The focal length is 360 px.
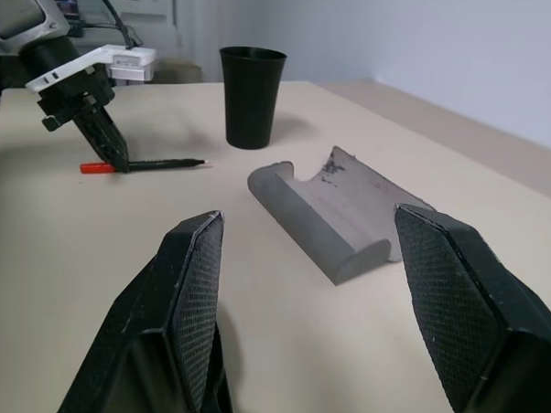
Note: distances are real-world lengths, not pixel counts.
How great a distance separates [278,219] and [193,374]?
26.1cm

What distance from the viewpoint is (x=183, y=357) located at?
2.54 inches

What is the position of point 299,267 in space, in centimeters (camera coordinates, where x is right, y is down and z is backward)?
(1.9, 4.9, -29.1)

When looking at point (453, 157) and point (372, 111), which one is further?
point (372, 111)

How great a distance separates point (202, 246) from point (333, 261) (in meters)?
0.21

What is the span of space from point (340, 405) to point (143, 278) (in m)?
0.17

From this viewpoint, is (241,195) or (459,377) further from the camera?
(241,195)

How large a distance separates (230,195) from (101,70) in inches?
6.78

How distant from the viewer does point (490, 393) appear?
0.06 meters

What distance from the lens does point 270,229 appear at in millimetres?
331

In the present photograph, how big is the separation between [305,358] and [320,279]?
7.4 cm

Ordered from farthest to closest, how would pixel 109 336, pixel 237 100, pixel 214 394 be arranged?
pixel 237 100
pixel 214 394
pixel 109 336

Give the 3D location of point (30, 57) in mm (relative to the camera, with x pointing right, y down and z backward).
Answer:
(-217, -133, -313)

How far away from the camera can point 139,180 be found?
0.38m

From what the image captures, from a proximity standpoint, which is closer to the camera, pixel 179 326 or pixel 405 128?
pixel 179 326

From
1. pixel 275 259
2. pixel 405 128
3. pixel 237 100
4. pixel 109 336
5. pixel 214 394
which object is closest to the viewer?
pixel 109 336

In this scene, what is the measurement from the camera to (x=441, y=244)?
7.5 centimetres

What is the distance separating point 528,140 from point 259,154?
470 mm

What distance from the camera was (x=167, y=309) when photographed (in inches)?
2.42

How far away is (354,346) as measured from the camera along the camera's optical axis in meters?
0.23

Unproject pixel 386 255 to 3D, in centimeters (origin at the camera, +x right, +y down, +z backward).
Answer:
(9.1, 4.0, -29.5)

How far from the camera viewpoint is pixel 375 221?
35.2 cm

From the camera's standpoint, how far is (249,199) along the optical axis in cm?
37.1
